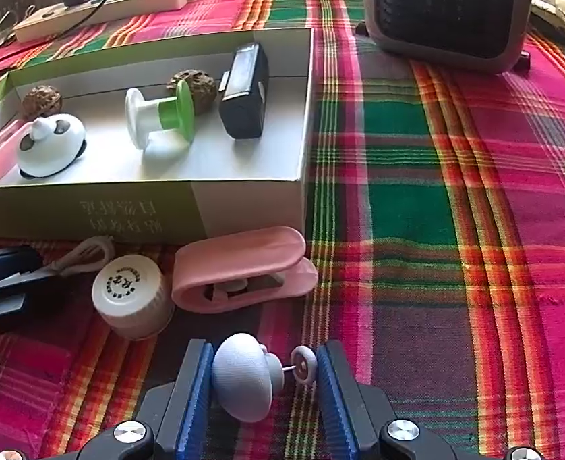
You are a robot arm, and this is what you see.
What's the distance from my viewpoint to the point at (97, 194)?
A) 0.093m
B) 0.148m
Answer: B) 0.148m
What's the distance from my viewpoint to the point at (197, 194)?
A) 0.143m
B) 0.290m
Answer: A) 0.143m
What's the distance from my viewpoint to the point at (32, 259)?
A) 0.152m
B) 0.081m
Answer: A) 0.152m
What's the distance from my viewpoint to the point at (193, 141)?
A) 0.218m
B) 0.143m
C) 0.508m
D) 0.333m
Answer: A) 0.218m
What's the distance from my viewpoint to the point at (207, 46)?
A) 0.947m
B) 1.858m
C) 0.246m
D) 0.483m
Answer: C) 0.246m
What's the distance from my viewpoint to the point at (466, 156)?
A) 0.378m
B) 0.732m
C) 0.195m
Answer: C) 0.195m
